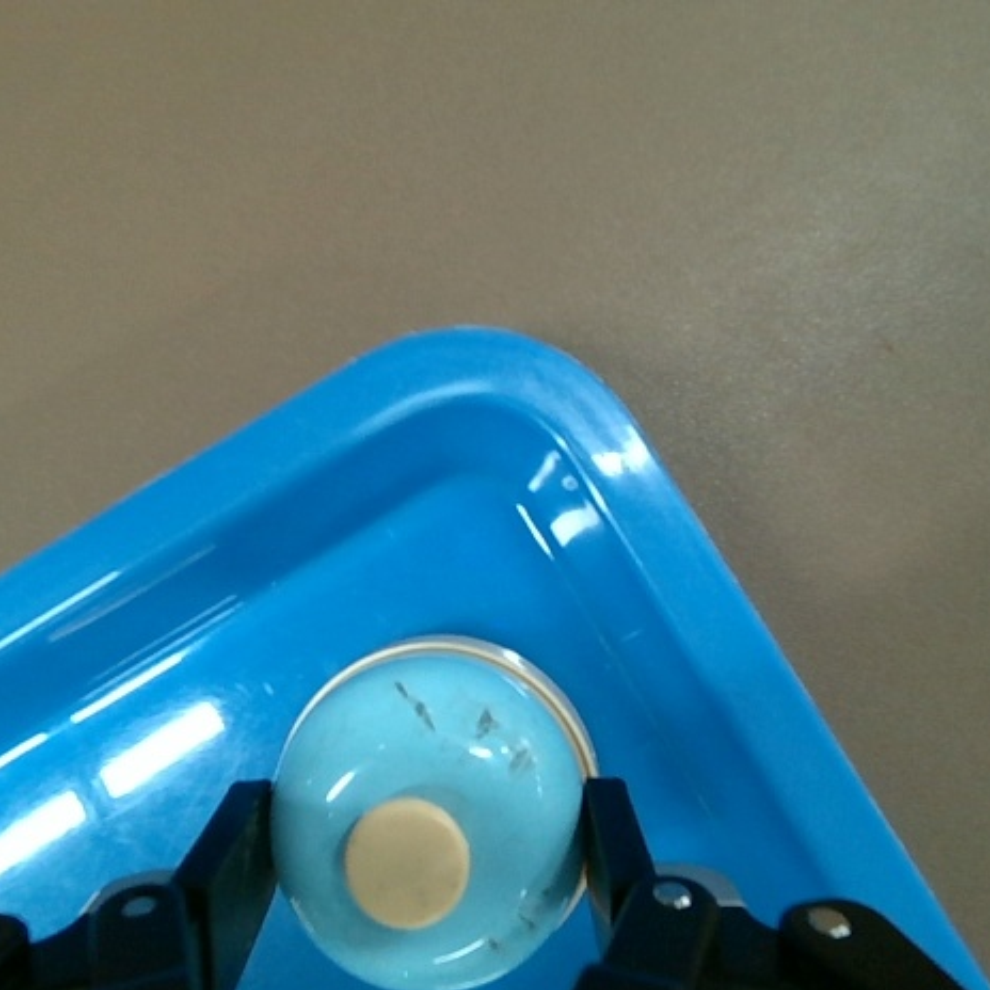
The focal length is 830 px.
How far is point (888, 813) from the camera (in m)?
0.172
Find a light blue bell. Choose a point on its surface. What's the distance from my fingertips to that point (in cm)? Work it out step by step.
Where the fingertips would meet: at (425, 815), depth ≈ 16.4 cm
Light blue bell: at (423, 820), depth ≈ 13.3 cm
Ahead = object depth − fingertip depth = 13.3 − 16.4 = -3.1 cm
Right of the fingertips ≈ 0.2 cm
Down from the fingertips ≈ -1.0 cm
Total distance = √(ahead² + right² + down²) = √((-3.1)² + 0.2² + (-1.0)²) = 3.3 cm
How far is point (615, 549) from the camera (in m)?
0.154
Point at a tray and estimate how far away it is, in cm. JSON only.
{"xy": [690, 555], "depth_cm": 14.9}
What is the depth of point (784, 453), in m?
0.181
